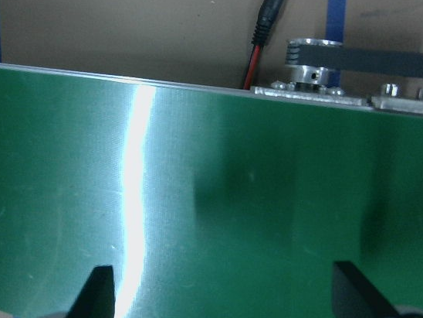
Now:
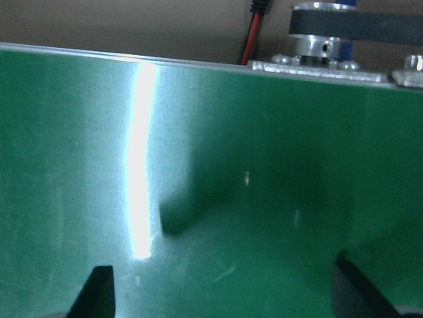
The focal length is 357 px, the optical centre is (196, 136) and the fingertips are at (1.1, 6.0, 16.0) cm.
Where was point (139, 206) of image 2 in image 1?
[137, 207]
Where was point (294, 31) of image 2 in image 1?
[289, 62]
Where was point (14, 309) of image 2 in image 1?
[18, 305]
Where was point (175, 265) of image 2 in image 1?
[173, 261]
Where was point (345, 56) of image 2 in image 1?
[334, 83]
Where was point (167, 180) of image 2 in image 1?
[165, 185]
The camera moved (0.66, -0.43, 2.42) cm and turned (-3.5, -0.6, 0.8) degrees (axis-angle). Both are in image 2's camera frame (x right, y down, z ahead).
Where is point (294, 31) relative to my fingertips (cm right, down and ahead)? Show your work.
Match in image 1: (289, 62)
Lens distortion: small
With the camera's turn undone = (289, 62) rotated by (3.5, 0.6, -0.8) degrees = (293, 37)
Disparity in y = 37 − 31 = 6 px, too small to triangulate
Depth by eye ≈ 15.4 cm
Right of the camera = (x − centre x) × depth / focal length = (294 − 196) × 15.4 / 357 = 4.2 cm
Down from the camera = (y − centre y) × depth / focal length = (31 − 136) × 15.4 / 357 = -4.5 cm
From the fingertips = (right, down, depth) − fingertips = (4.2, -4.5, 15.4) − (1.1, 6.0, 16.0) = (3.1, -10.5, -0.6) cm
Between the fingers? no
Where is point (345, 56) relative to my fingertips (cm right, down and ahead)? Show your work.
Match in image 1: (334, 83)
Lens distortion: small
With the camera's turn undone = (334, 83) rotated by (3.5, 0.6, -0.8) degrees = (339, 58)
Disparity in x = 339 − 345 = -6 px, too small to triangulate
Depth by eye ≈ 18.8 cm
Right of the camera = (x − centre x) × depth / focal length = (345 − 196) × 18.8 / 357 = 7.8 cm
Down from the camera = (y − centre y) × depth / focal length = (56 − 136) × 18.8 / 357 = -4.2 cm
From the fingertips = (right, down, depth) − fingertips = (7.8, -4.2, 18.8) − (1.1, 6.0, 16.0) = (6.7, -10.2, 2.8) cm
Between the fingers? no
